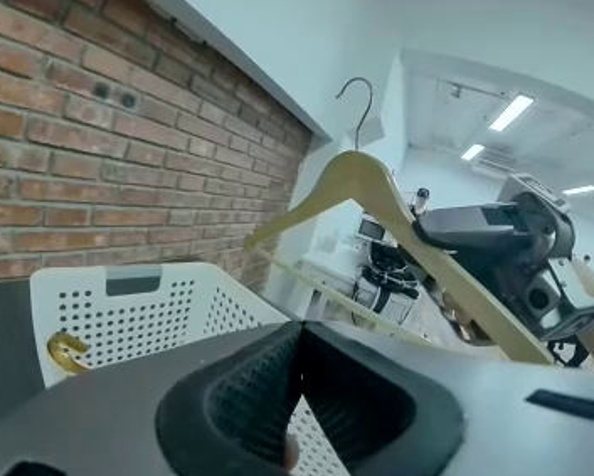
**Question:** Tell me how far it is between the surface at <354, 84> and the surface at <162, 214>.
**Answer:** 1.26 m

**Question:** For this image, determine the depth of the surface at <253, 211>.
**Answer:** 1.19 m

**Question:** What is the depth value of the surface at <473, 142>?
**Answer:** 4.45 m

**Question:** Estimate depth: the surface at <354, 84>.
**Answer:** 1.30 m

